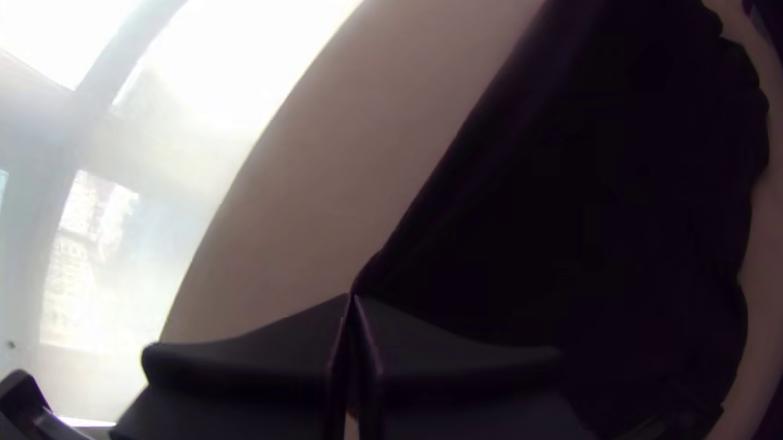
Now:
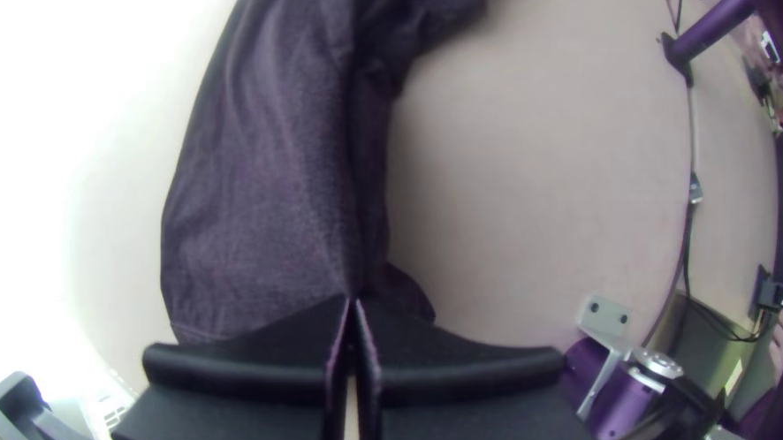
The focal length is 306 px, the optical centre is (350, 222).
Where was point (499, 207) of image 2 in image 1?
out of view
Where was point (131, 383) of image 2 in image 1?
out of view
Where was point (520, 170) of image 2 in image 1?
out of view
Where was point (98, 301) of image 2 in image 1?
hidden
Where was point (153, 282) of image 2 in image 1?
hidden
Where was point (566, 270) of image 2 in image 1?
out of view
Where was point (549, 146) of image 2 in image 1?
out of view
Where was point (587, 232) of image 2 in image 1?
out of view
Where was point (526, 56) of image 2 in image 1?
out of view
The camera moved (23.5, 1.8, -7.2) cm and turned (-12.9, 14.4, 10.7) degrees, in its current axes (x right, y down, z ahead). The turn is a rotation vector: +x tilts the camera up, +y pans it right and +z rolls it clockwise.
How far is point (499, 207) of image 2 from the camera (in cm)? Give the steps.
In image 1: out of view, so can't triangulate
Depth ≈ 19.6 cm
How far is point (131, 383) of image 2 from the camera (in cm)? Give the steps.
In image 1: out of view, so can't triangulate
Depth ≈ 28.3 cm
